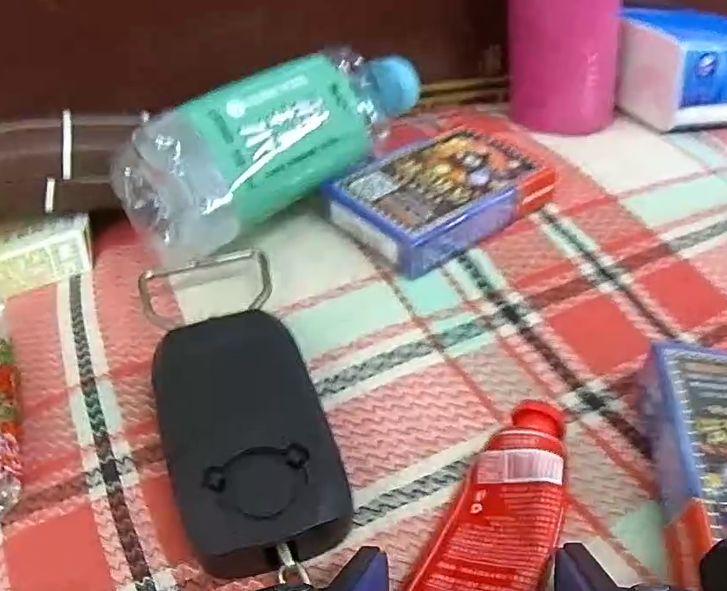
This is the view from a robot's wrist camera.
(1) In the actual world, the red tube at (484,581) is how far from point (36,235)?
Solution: Looks like 23.8cm.
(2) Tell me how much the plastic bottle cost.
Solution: I can't tell from the photo what the bottle cost.
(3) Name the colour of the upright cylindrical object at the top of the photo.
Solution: Bright pink
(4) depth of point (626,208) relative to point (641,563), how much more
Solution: 13.7cm.
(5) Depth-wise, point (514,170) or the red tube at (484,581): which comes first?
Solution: The red tube at (484,581), I think.
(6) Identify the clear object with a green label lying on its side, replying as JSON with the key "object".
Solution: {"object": "plastic bottle"}
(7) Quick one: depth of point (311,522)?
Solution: Around 15.7cm.
